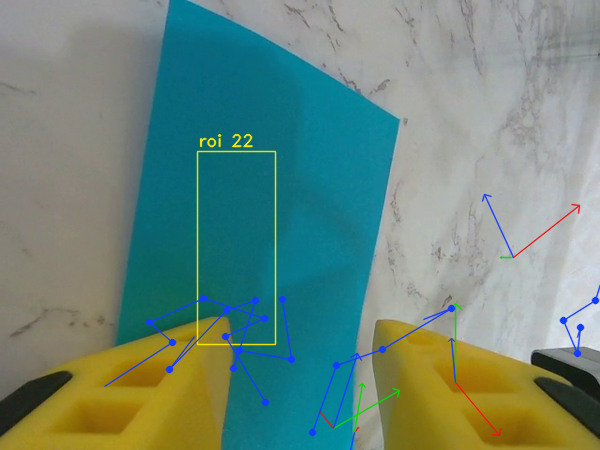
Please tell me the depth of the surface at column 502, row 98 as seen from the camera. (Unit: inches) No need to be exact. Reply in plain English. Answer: Approximately 9 inches.
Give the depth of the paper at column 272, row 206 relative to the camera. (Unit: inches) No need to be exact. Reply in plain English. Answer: The camera is 4 inches from the paper at column 272, row 206.
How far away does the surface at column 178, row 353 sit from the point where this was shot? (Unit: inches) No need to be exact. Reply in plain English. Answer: 3 inches or so.
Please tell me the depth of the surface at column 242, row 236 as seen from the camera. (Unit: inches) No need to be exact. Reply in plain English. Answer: Somewhere near 4 inches.
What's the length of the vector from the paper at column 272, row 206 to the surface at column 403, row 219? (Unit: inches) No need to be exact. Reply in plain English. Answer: Approximately 3 inches.
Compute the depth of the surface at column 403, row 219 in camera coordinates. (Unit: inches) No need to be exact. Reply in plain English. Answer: The surface at column 403, row 219 sits about 6 inches away.
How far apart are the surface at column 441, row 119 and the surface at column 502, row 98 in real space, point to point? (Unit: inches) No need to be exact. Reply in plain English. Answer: My estimate is 4 inches.
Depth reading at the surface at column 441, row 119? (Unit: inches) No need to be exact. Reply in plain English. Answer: Its depth is about 7 inches.
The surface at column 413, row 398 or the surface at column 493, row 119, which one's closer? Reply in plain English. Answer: The surface at column 413, row 398, by the look of it.
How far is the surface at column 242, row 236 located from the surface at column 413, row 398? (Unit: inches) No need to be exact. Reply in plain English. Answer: Around 2 inches.
